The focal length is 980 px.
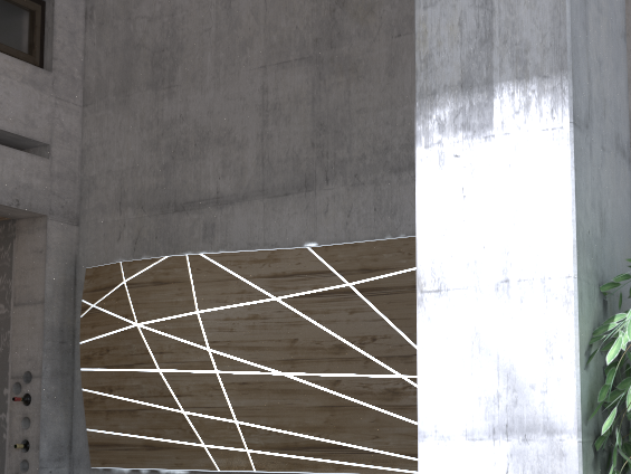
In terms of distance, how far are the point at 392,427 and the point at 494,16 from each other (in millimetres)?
4070

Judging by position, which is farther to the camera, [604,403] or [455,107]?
[455,107]

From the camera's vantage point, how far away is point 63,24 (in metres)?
8.09

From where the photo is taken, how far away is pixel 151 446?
23.1 ft

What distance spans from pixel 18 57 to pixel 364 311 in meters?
3.47

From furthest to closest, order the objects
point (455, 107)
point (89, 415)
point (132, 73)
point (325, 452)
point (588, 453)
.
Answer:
point (132, 73)
point (89, 415)
point (325, 452)
point (455, 107)
point (588, 453)

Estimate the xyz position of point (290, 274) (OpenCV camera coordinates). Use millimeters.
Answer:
(-164, 257, 6661)

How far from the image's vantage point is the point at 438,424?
2300 mm

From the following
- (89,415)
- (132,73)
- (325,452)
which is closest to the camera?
(325,452)

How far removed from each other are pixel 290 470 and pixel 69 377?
2.20 m

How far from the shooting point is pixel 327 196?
6.71 m

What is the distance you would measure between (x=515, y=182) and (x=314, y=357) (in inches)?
169

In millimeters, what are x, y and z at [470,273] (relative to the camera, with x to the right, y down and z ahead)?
(371, 87, 2321)

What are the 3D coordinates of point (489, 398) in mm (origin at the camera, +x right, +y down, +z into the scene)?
(405, 375, 2240)

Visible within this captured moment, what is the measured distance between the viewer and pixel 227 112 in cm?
731

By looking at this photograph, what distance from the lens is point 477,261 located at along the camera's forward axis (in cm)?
232

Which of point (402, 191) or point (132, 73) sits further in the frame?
point (132, 73)

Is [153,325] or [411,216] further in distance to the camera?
[153,325]

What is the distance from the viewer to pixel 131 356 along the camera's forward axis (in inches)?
278

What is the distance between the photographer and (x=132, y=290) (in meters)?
7.12

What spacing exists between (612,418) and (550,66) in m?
0.82

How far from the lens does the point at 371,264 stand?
640 centimetres

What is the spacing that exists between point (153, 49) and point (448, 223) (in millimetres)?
5838
